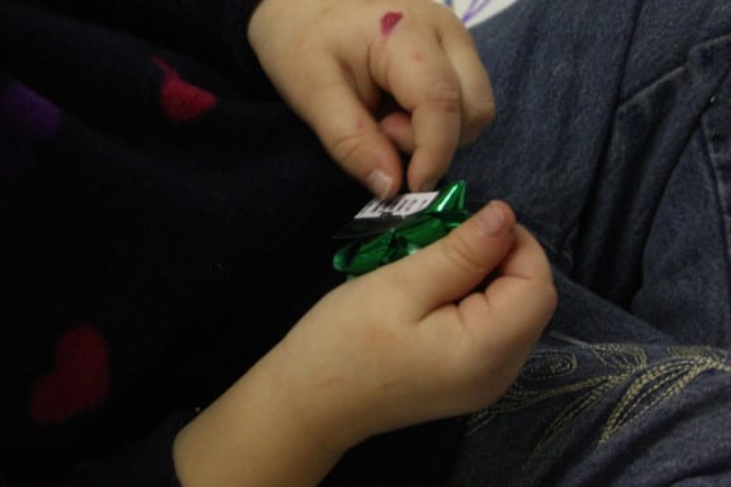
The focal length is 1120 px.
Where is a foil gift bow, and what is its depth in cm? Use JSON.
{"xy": [398, 227], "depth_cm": 34.4}
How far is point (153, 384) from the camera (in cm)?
39.4
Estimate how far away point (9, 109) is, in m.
0.358
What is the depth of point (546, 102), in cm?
44.6
